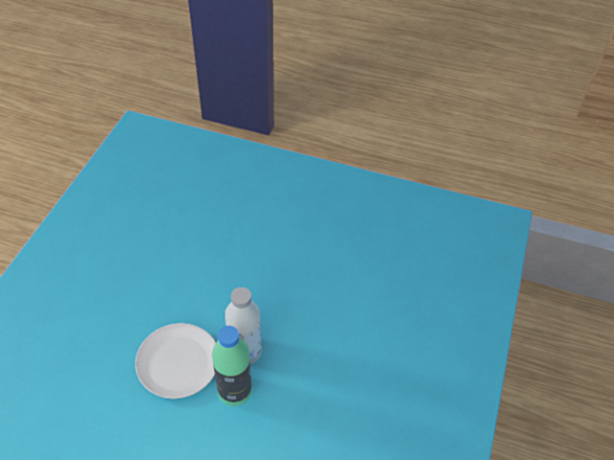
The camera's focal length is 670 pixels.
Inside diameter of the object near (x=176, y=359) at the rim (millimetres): 136
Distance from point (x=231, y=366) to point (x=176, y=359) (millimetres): 183
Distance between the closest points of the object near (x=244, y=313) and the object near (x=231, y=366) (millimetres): 19
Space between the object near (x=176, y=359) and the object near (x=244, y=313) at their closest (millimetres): 18
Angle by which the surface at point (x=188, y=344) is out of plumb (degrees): 90
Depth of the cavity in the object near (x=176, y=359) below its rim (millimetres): 13
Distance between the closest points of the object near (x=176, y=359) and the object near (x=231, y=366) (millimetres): 10
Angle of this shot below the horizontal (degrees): 51
